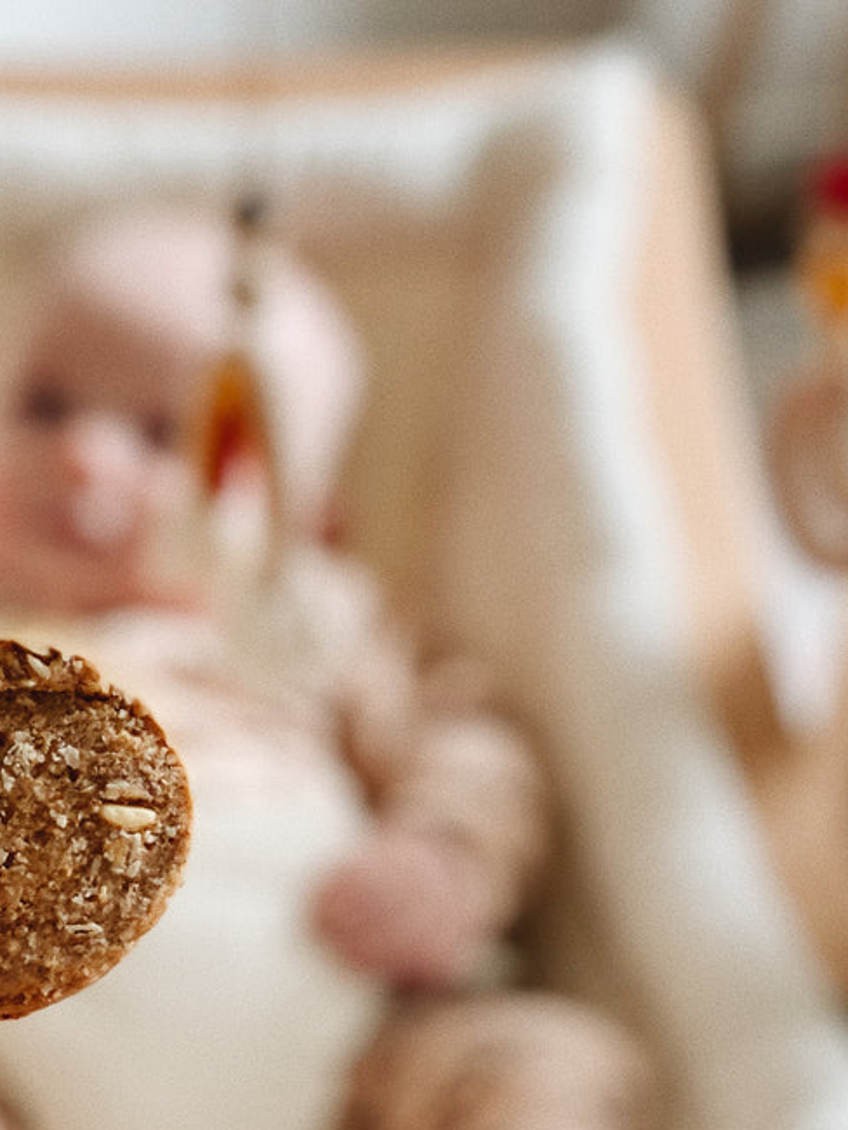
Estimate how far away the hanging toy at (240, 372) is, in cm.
56.5
